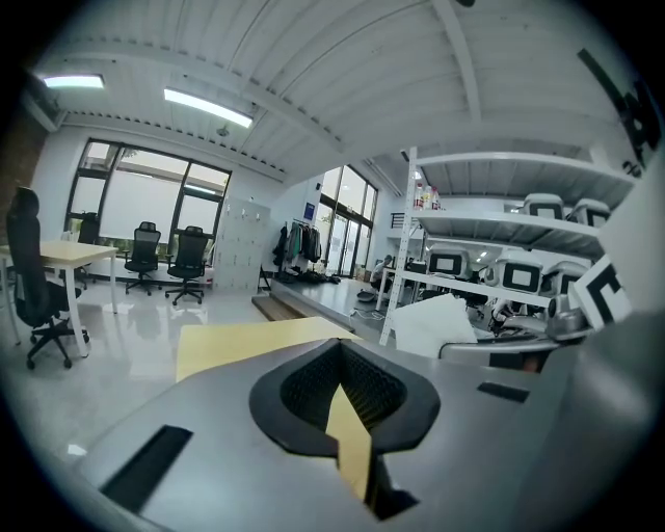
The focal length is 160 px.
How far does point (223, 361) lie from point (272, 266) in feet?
11.62

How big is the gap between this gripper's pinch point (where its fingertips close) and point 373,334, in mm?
1849

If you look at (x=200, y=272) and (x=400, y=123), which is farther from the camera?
(x=200, y=272)

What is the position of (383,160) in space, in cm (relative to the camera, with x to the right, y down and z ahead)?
(176.0, -379.2, 505.5)

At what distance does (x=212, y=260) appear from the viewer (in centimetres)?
287.6

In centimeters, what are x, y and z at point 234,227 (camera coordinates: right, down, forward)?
(-188.6, -66.8, 256.8)

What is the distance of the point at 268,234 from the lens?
344.8 cm

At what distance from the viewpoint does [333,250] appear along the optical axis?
5429 millimetres

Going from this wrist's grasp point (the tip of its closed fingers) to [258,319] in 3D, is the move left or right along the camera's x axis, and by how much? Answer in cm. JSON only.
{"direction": "left", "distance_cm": 113.8}

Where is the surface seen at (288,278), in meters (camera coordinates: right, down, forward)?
(-1.125, 0.377, 3.581)

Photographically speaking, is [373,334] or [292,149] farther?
[292,149]

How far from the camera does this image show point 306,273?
159.72 inches

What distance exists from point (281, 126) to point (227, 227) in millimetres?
1937

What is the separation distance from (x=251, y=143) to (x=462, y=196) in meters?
3.44

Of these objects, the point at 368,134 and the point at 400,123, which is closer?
the point at 400,123

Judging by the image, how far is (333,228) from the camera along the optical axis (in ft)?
17.30

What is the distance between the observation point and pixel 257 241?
2.93 metres

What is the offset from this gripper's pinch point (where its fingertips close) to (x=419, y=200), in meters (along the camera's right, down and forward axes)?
(0.565, -0.489, 0.857)

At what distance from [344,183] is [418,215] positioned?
5160 mm

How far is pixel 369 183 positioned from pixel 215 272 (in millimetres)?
6486

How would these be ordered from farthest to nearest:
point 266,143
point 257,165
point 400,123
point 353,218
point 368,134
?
point 353,218 → point 257,165 → point 266,143 → point 368,134 → point 400,123

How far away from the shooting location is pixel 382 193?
6907 mm

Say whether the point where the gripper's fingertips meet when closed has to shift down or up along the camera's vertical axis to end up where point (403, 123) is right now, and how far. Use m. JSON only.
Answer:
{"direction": "up", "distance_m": 1.835}

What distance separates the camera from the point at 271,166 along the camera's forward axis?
3150 millimetres

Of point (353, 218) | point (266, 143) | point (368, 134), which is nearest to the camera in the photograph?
point (368, 134)

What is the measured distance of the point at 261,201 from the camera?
10.597ft

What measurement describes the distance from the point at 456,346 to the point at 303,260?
158.34 inches
